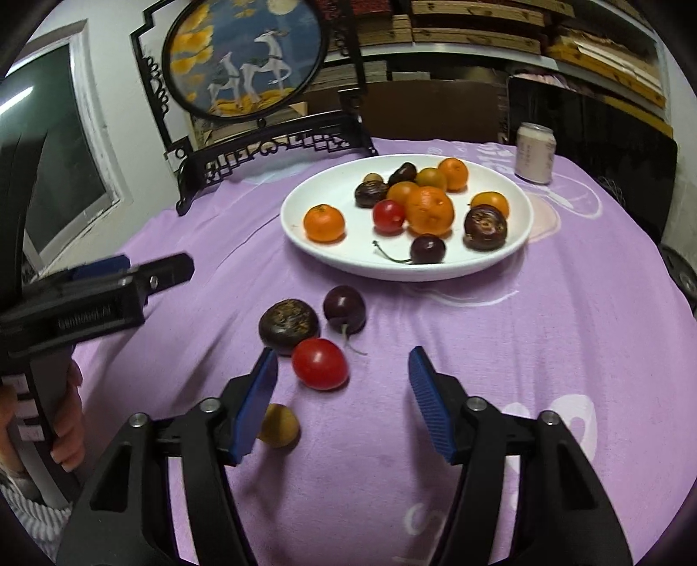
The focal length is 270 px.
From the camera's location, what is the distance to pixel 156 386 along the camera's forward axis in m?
0.161

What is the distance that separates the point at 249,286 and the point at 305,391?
11.9 centimetres

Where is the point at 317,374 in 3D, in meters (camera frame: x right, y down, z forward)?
(-0.015, 0.048, 0.138)

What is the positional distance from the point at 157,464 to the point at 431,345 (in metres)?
0.155

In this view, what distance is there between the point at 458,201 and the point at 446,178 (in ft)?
0.097

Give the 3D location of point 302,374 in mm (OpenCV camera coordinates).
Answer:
(-23, 49, 140)

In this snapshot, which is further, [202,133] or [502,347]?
[202,133]

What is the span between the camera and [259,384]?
9.1 cm

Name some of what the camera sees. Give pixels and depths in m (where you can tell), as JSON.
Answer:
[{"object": "red tomato", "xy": [320, 364], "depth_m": 0.138}, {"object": "dark cherry", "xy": [345, 308], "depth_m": 0.163}, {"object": "white oval plate", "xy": [305, 235]}, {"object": "pale drink can", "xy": [535, 153], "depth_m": 0.286}, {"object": "small yellow-brown fruit", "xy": [281, 425], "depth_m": 0.120}, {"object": "dark wrinkled fruit", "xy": [289, 325], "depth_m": 0.162}]

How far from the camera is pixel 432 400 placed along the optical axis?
0.279ft

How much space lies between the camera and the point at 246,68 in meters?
0.333

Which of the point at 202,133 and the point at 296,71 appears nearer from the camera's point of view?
the point at 296,71

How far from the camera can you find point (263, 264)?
0.252 m

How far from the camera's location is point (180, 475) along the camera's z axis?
0.360ft

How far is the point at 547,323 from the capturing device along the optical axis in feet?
0.486

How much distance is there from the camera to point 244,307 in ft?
0.695

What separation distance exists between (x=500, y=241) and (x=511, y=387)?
0.121 m

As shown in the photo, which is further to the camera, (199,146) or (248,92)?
(199,146)
